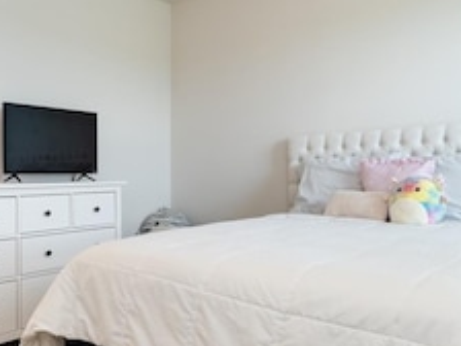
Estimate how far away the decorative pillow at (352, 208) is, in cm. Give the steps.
Endpoints: (327, 203), (388, 209)
Actual span ≈ 35.0 cm
Apparent span = √((388 - 327)² + (209 - 203)²) = 61 px
Focal length ≈ 530 px
Depth = focal length × actual span / apparent span = 530 × 35.0 / 61 = 304.1 cm
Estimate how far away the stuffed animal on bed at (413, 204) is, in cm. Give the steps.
Endpoints: (389, 201), (446, 201)
Actual span ≈ 29.9 cm
Apparent span = 446 - 389 = 57 px
Depth = focal length × actual span / apparent span = 530 × 29.9 / 57 = 278.0 cm
